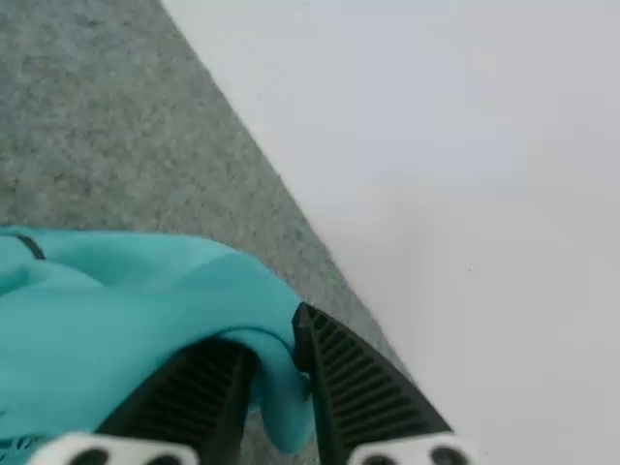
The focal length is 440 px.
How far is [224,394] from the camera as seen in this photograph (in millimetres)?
95

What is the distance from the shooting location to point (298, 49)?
14.68 inches

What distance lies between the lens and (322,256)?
0.460 meters

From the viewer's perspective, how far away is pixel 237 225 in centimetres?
40.1

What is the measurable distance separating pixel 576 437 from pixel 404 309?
194mm

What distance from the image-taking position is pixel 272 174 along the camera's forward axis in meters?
0.450

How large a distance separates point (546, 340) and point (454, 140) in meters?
0.190

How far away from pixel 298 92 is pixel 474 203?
0.181 meters

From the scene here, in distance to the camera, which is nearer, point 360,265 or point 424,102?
point 424,102

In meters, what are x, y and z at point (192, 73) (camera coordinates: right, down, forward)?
(-0.123, -0.155, 0.426)

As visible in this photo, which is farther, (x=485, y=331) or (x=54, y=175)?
(x=485, y=331)

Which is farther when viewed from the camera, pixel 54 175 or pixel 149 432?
pixel 54 175

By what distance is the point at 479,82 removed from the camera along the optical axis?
1.016 feet

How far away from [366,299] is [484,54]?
0.266 meters

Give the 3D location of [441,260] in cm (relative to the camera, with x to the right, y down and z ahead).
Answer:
(11.1, 2.5, 39.5)

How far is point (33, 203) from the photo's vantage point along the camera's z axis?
29.3 cm

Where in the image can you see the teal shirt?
(127, 301)

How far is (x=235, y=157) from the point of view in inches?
16.79

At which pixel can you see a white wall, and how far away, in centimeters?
(464, 145), 33.4 centimeters
